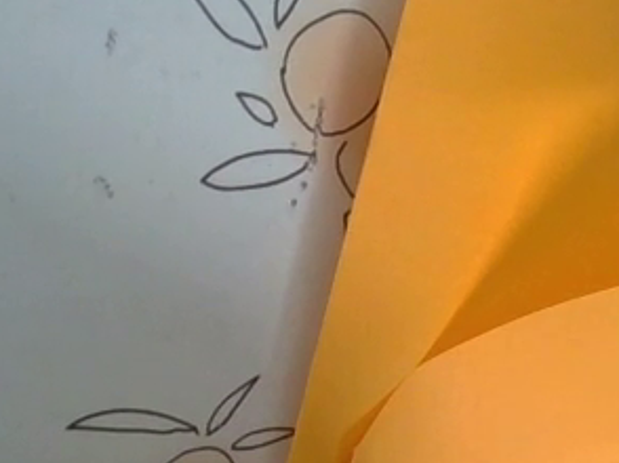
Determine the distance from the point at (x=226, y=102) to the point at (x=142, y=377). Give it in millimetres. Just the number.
26
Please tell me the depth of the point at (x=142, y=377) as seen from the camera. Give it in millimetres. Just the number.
75
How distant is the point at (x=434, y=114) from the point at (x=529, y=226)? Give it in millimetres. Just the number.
18
